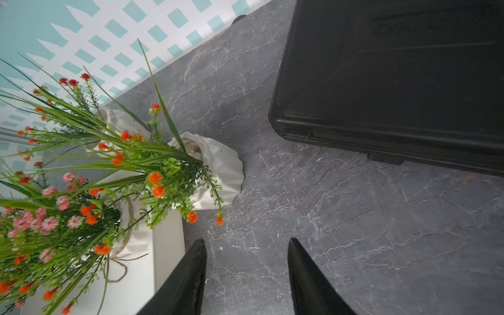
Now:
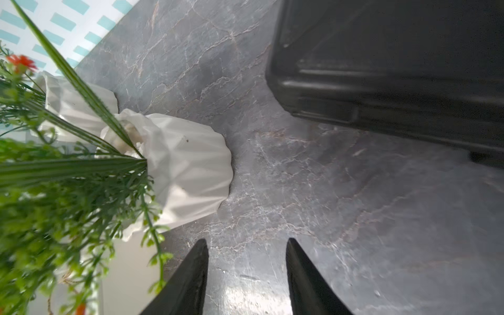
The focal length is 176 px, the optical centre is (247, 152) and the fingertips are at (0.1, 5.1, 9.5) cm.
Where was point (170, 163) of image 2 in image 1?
[213, 161]
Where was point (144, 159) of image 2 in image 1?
[197, 160]
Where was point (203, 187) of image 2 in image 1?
[229, 179]
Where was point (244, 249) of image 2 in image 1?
[251, 228]
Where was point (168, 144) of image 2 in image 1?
[212, 151]
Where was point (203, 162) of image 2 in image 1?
[229, 164]
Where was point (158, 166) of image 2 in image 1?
[210, 162]
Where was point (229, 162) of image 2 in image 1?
[241, 169]
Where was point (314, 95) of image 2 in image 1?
[292, 126]
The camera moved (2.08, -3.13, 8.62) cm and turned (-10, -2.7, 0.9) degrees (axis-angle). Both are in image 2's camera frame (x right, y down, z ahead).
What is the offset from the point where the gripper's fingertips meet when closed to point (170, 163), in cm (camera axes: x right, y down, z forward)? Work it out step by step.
In image 1: (213, 161)
Lens distortion: small
Corrected for the turn = (213, 161) rotated by (10, 2.7, -0.9) degrees = (221, 131)
Parallax in x = 221 - 170 = 51 px
Pixels from centre = 221 - 247 = -26 px
Depth = (focal length * move right - pixels from centre * move ahead) / parallax = (176 * 2.08 - (-26) * 8.62) / 51 = (366.08 - (-224.12)) / 51 = 590.2 / 51 = 11.6 cm
Right of the camera = (x - centre x) * depth / focal length = (170 - 247) * 11.6 / 176 = -5.1 cm
Down from the camera = (y - centre y) * depth / focal length = (163 - 152) * 11.6 / 176 = 0.7 cm
From the fingertips = (right, down, depth) - fingertips = (-5.1, 0.7, 11.6) - (0.1, 5.1, 9.5) = (-5.2, -4.4, 2.1) cm
Between the fingers? no
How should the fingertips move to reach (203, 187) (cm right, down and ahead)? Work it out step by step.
In image 1: (229, 179)
Lens distortion: small
Corrected for the turn = (229, 179) rotated by (10, 2.7, -0.9) degrees = (238, 148)
Parallax in y = 148 - 187 = -39 px
Pixels from centre = 148 - 152 = -4 px
Depth = (focal length * move down - pixels from centre * move ahead) / parallax = (176 * (-3.13) - (-4) * 8.62) / (-39) = (-550.88 - (-34.48)) / (-39) = -516.4 / (-39) = 13.2 cm
Right of the camera: about -3.3 cm
Down from the camera: about 2.4 cm
From the fingertips = (right, down, depth) - fingertips = (-3.3, 2.4, 13.2) - (0.1, 5.1, 9.5) = (-3.4, -2.7, 3.7) cm
Between the fingers? no
